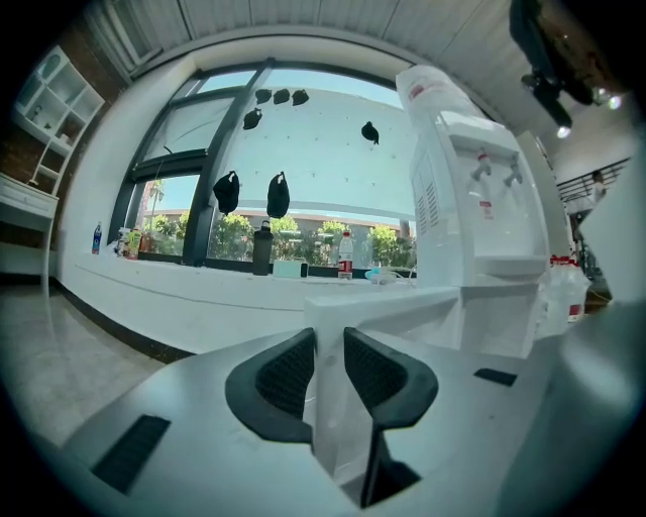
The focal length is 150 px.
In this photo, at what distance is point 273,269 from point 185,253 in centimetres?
52.0

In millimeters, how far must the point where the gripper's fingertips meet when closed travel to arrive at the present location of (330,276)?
652

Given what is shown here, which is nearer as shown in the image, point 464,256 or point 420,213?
point 464,256

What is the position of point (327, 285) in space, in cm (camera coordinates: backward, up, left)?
(-46.1, -8.5, -0.4)

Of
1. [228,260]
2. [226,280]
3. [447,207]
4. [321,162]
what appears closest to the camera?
[447,207]

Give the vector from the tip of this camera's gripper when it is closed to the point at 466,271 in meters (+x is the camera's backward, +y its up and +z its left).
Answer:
(-0.108, 0.029, -0.246)

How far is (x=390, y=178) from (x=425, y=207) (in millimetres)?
688

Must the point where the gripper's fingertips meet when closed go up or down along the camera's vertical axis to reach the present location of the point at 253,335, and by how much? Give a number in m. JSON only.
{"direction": "down", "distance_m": 0.190}

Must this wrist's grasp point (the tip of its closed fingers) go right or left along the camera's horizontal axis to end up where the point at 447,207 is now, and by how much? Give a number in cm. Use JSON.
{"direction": "right", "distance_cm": 25.4}

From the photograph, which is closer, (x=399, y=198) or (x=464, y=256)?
(x=464, y=256)

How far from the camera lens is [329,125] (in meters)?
0.908

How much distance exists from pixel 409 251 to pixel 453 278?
0.730m

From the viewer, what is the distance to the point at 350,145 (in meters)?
0.915

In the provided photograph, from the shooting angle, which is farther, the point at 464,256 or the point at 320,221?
the point at 320,221

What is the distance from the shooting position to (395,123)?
3.321 feet

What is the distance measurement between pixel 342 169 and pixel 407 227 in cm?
56.6

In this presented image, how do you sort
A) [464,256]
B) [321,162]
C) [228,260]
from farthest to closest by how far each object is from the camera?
[321,162], [228,260], [464,256]

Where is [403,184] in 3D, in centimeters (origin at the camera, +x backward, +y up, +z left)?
(-95.0, 51.7, -54.2)

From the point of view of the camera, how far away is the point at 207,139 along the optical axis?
71.5 centimetres

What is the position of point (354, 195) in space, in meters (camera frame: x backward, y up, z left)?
(-0.886, 0.380, -0.175)

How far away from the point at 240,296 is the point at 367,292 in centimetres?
39.6

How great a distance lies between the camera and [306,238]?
82.4 centimetres

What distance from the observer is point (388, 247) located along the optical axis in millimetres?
896

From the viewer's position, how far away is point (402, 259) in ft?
2.975

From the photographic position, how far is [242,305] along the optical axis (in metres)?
0.419

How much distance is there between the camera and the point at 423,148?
344 mm

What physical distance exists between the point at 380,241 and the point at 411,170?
0.467 meters
